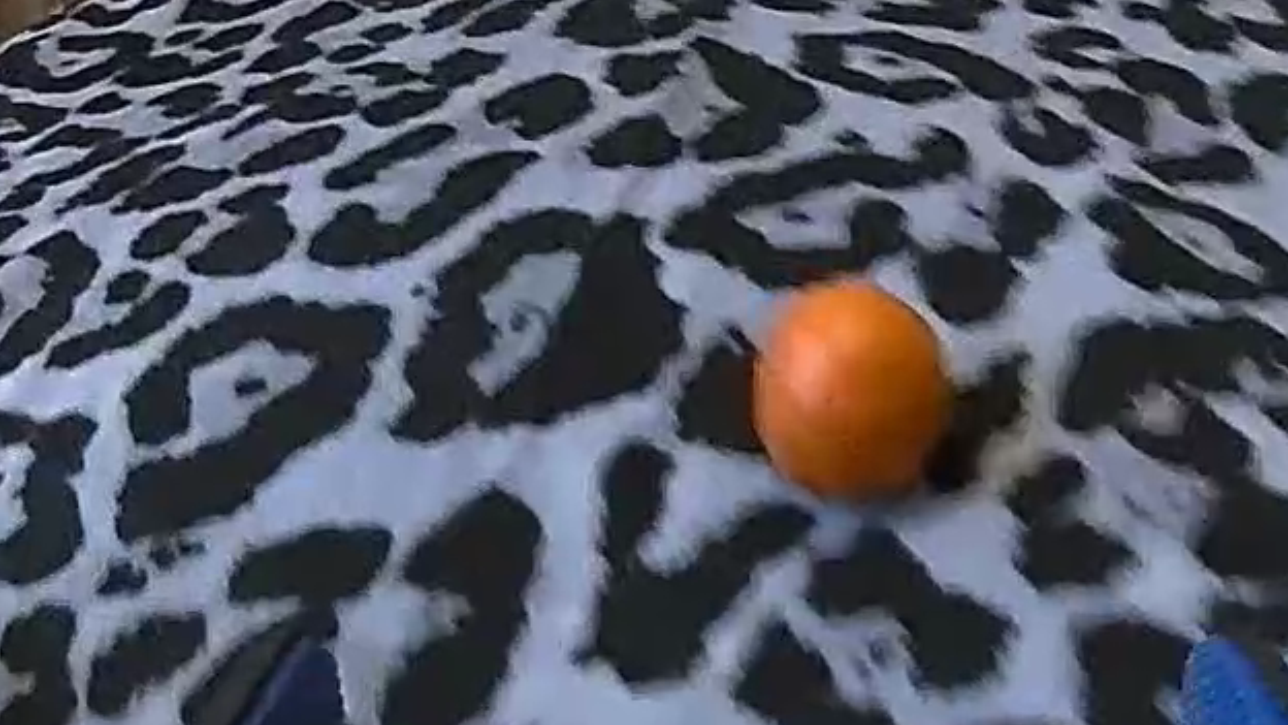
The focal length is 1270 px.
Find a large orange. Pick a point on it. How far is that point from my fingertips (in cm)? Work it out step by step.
Where the fingertips would meet: pixel (758, 660), depth ≈ 12.9 cm
Large orange: pixel (849, 376), depth ≈ 23.0 cm
Forward = object depth − fingertip depth = 23.0 − 12.9 = 10.1 cm
Right of the fingertips ≈ 1.7 cm
Down from the fingertips ≈ -2.4 cm
Straight-line distance = √(forward² + right² + down²) = √(10.1² + 1.7² + (-2.4)²) = 10.5 cm
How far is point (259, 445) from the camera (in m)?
0.279
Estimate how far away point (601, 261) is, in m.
0.307
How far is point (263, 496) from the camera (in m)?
0.267
